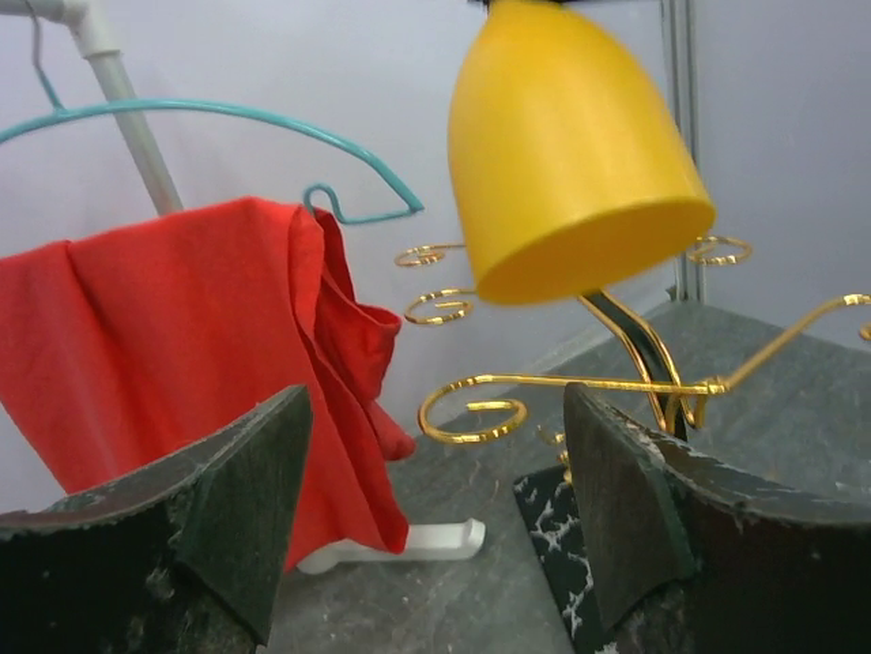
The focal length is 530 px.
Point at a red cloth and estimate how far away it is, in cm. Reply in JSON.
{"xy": [146, 333], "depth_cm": 37.9}
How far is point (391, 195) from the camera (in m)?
0.625
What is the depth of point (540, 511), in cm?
53.7
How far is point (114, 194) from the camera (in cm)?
50.1
